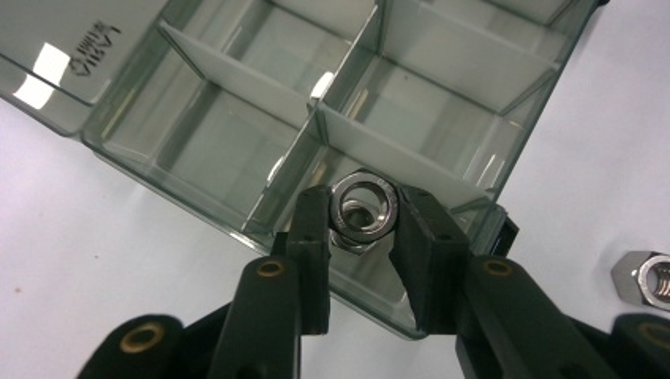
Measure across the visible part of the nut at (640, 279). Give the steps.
Actual size: about 2.0 cm
Edge pixels: (640, 251), (640, 303)
Size in the image = 303 - 251 = 52 px
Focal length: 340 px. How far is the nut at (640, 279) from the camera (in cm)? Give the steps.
Depth = focal length * actual size / size in the image = 340 * 2.0 / 52 = 13.1 cm
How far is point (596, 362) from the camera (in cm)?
4.1
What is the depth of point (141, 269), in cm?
14.8
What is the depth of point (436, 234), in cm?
6.6
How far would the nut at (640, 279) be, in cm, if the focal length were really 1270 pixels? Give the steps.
Depth = focal length * actual size / size in the image = 1270 * 2.0 / 52 = 48.8 cm
